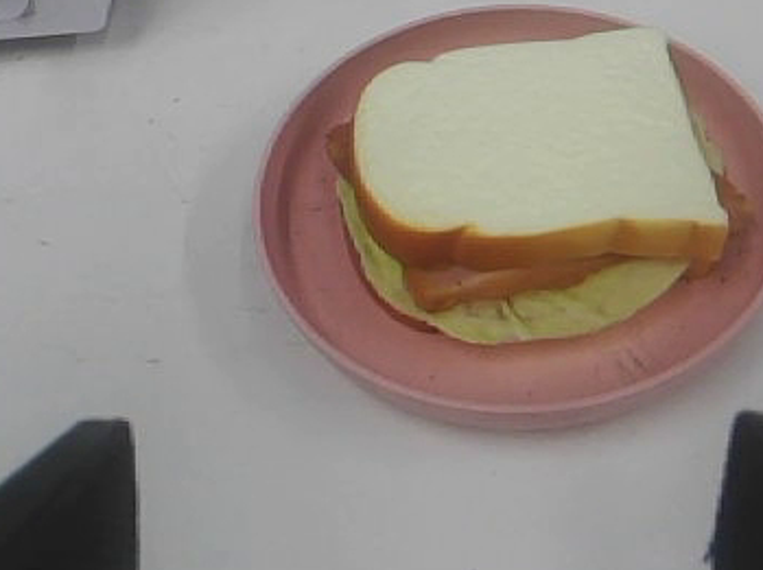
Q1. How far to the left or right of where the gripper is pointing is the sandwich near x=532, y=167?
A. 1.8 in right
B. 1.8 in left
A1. A

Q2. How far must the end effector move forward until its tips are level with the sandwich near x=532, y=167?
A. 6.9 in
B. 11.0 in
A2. B

